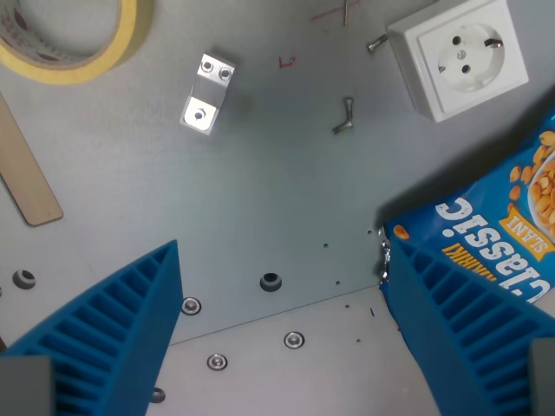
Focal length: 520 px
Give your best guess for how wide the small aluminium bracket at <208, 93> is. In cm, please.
About 2 cm
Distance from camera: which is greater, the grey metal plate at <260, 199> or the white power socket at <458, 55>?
The grey metal plate
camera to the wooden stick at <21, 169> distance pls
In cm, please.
About 39 cm
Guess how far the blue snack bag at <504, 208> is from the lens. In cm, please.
About 37 cm
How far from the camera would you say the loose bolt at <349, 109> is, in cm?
About 37 cm
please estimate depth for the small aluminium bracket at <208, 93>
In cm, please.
About 35 cm
